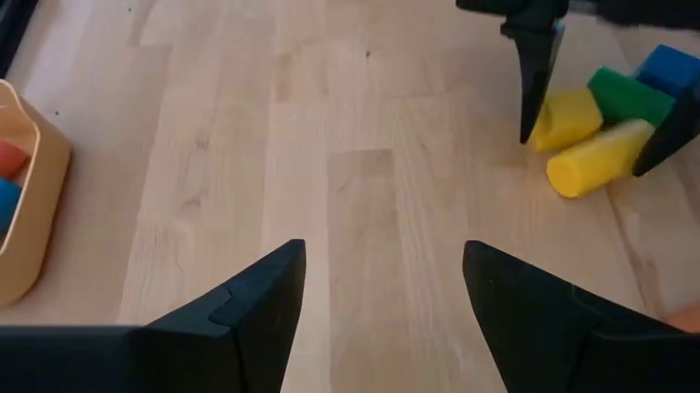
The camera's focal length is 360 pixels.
### Which way, up or down in its own camera frame, should the end effector shift to point directly at the green block at [630, 95]?
Up

### Which way, up or down in its own camera frame, should the end effector shift to point directly at the blue block at [671, 67]?
Up

### Tell me which way, left or right, the TCP should go for the blue block at [671, 67].
Right

### If the gripper moves 4.4 inches in the direction it points, is it still short of the green block at [630, 95], or not? True or false?
True

### How far should you strafe to line up with the green block at [630, 95]?
7 inches right

### The blue block at [671, 67]: how far in front of the fingers, along the direction the hand points?
6 inches

